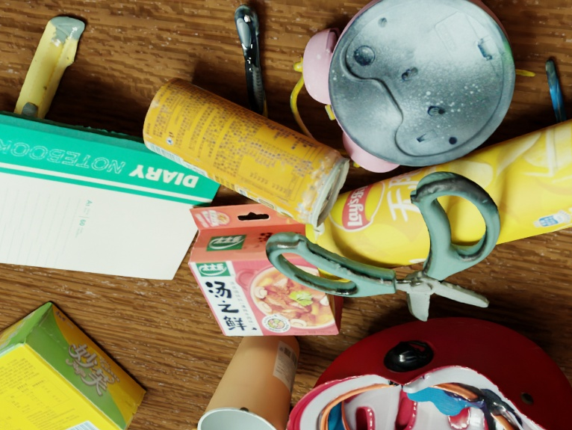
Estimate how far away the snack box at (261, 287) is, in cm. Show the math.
Edges: (204, 297), (341, 298)
Physical span across the view ≈ 11.9 cm
Apparent span = sqrt((341 - 204)^2 + (298 - 297)^2) = 137 px
Focal length ≈ 690 px
Distance from the camera = focal length * physical span / apparent span = 690 * 11.9 / 137 = 59.9 cm
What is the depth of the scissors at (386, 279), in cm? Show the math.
Edges: (283, 275), (489, 194)
Physical span across the view ≈ 15.1 cm
Apparent span = sqrt((489 - 283)^2 + (275 - 194)^2) = 221 px
Distance from the camera = focal length * physical span / apparent span = 690 * 15.1 / 221 = 47.1 cm
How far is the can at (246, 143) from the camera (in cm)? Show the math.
Edges: (148, 106), (338, 195)
Physical span across the view ≈ 15.3 cm
Apparent span = sqrt((338 - 148)^2 + (195 - 106)^2) = 210 px
Distance from the camera = focal length * physical span / apparent span = 690 * 15.3 / 210 = 50.3 cm
